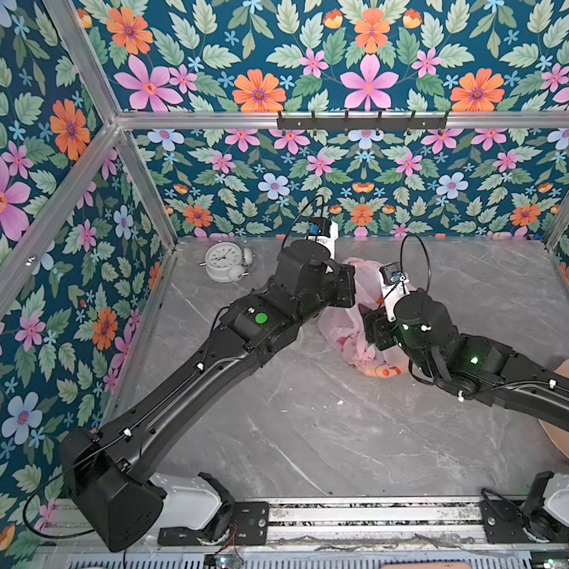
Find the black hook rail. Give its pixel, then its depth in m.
(346, 124), 0.939 m
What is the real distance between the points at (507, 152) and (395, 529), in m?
0.919
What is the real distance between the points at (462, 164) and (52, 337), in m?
1.035
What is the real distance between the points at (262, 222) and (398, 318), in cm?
78.1
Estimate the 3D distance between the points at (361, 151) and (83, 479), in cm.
88.3
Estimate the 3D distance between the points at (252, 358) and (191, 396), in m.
0.083
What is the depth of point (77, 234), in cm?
85.5
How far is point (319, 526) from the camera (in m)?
0.764
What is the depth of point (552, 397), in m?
0.477
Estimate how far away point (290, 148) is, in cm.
102.9
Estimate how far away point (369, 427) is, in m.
0.877
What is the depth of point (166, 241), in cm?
124.4
